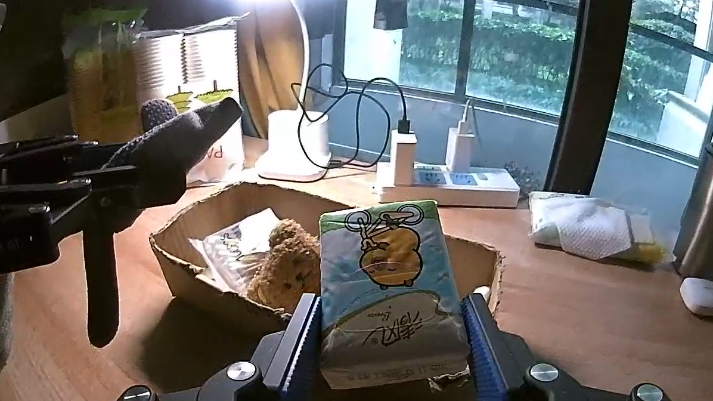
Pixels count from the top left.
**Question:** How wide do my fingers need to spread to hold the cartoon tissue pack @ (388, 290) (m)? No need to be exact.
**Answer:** Just about 0.04 m.

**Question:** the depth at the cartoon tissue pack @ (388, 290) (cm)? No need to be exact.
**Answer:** It's 11 cm away.

